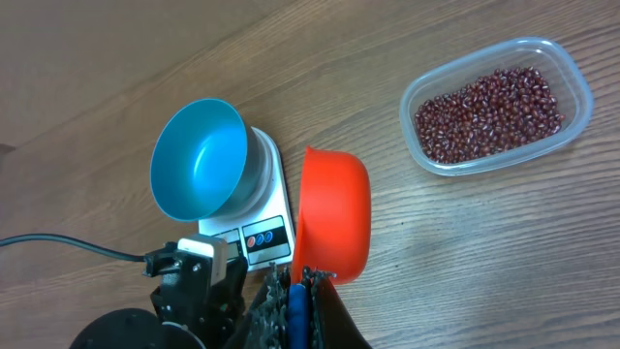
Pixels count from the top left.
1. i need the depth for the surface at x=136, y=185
Looks like 23.9 in.
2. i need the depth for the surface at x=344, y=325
Looks like 2.4 in.
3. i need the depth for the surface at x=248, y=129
Looks like 15.7 in.
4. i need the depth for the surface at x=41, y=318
Looks like 24.8 in.
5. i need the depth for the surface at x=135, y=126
Looks like 25.8 in.
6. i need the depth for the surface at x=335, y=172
Looks like 4.9 in.
